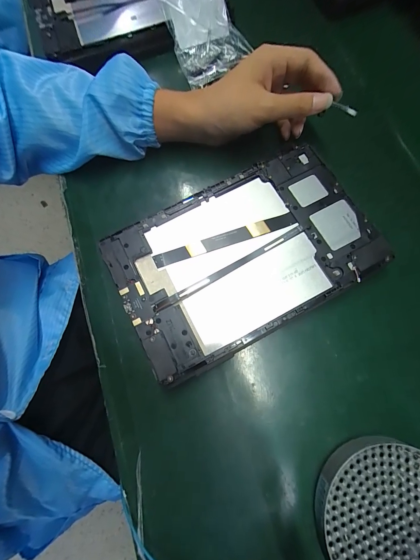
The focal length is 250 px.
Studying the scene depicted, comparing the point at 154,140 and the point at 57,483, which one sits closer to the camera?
the point at 154,140

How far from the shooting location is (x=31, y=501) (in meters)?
0.307

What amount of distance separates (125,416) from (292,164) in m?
0.292

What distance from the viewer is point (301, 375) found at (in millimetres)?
235

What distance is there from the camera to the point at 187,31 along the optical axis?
0.336m

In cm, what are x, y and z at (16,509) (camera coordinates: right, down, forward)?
(-21.8, 25.9, 28.7)

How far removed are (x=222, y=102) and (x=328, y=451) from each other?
32.8cm

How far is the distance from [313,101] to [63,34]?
328 mm

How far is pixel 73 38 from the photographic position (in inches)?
12.65

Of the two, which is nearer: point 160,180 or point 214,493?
point 214,493

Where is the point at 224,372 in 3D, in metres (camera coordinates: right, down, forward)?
(0.013, 0.085, 0.235)

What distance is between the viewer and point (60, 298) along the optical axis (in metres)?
0.391

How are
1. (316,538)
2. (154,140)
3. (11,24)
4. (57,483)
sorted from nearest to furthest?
(316,538), (154,140), (57,483), (11,24)

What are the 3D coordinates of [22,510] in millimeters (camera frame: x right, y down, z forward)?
(-216, 266, 295)

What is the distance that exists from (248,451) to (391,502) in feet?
0.374

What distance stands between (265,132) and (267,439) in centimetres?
33.3

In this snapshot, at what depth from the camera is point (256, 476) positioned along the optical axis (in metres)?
0.216

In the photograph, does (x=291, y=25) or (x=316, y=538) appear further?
(x=291, y=25)

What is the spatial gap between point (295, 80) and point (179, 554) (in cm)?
43.0

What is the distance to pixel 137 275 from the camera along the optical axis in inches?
9.46

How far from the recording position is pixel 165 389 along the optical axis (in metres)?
0.234

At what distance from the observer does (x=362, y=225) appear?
24.6 cm

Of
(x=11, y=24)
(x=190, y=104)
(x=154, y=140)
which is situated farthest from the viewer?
(x=11, y=24)
